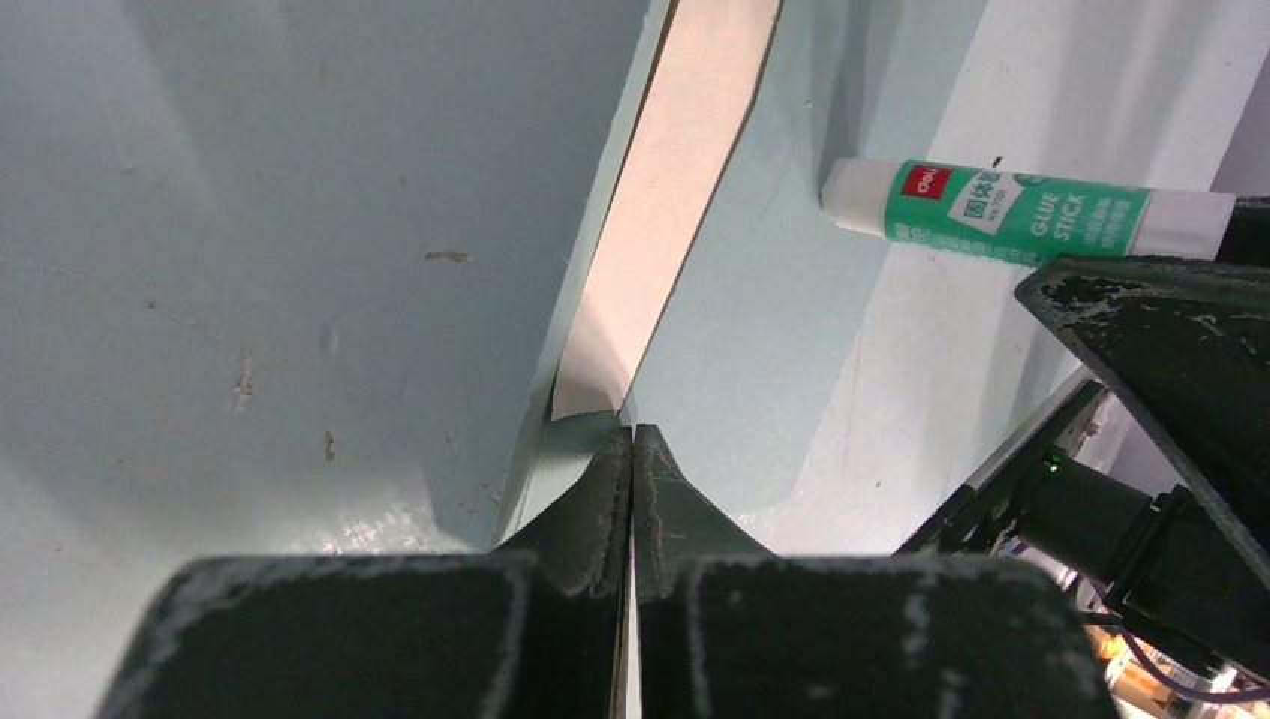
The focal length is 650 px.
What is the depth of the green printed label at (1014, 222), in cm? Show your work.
Real size ≈ 1.9 cm
Opposite edges: (1010, 261), (1020, 174)
Apparent size = sqrt((1020 - 1010)^2 + (261 - 174)^2) = 88 px
Distance from the camera = focal length * real size / apparent size = 650 * 1.9 / 88 = 14.0 cm
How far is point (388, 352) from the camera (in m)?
0.108
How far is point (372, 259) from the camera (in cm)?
10.1
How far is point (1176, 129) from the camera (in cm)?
35.3
